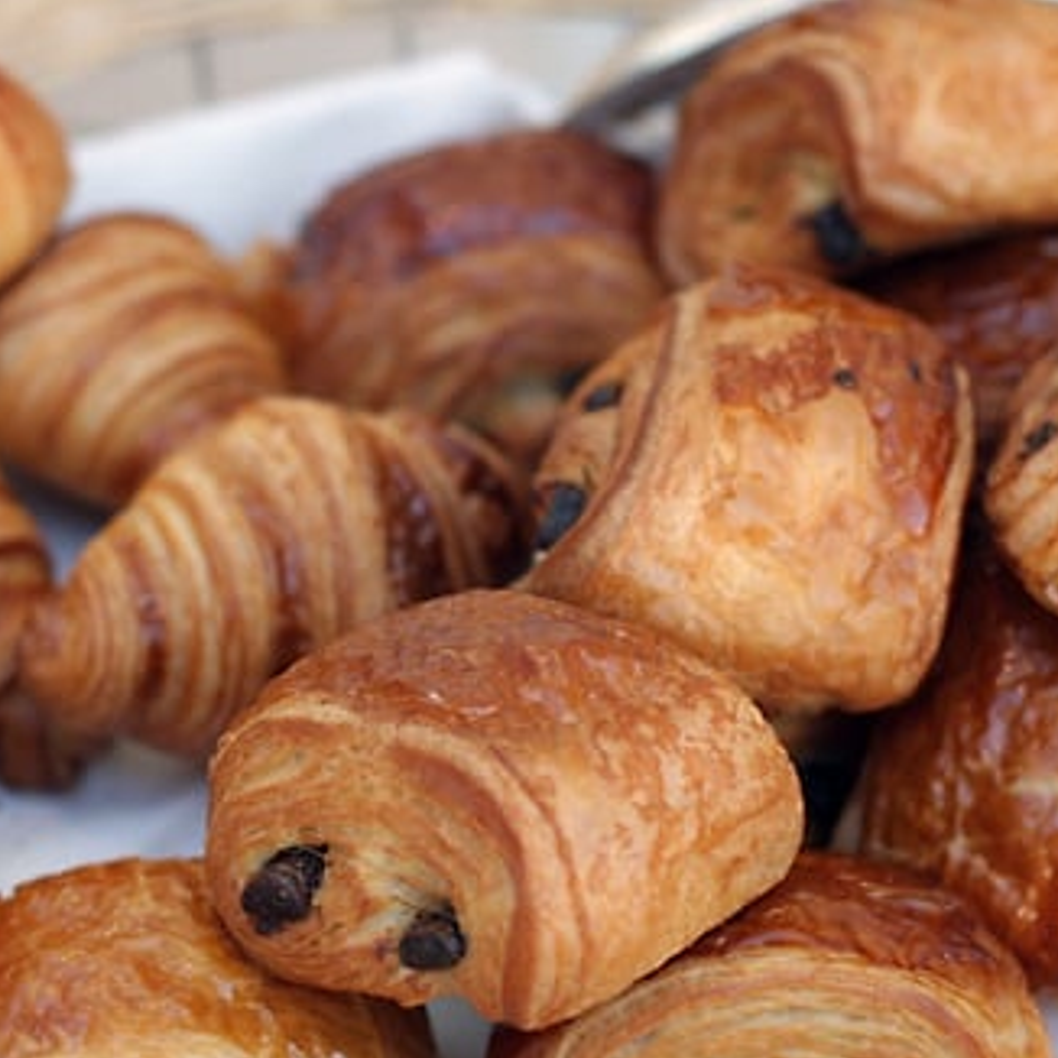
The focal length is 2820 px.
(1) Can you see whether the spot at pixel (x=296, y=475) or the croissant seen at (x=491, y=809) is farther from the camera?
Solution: The farther one is the spot at pixel (x=296, y=475).
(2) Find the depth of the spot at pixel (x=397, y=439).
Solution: I'd estimate 51.4cm.
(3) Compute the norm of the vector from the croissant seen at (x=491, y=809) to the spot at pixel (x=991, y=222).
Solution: Looks like 18.1cm.
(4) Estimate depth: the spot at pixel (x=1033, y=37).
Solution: Maybe 50.7cm.
